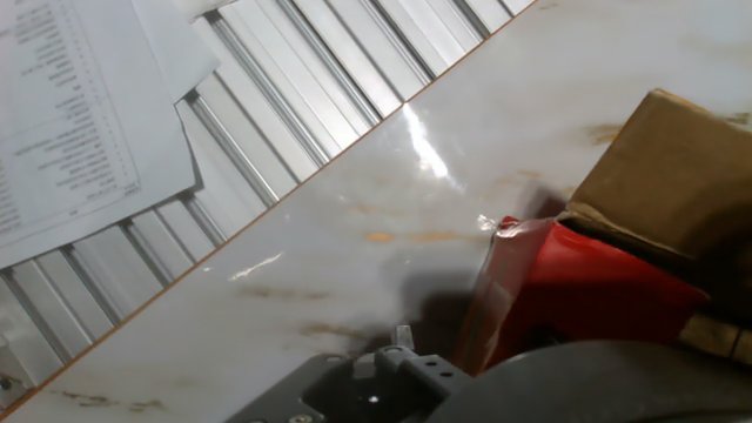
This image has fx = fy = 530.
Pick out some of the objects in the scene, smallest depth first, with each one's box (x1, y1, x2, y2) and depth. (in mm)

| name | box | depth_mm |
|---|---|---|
| white printed paper | [132, 0, 220, 103] | 361 |
| white printed paper | [0, 0, 195, 268] | 364 |

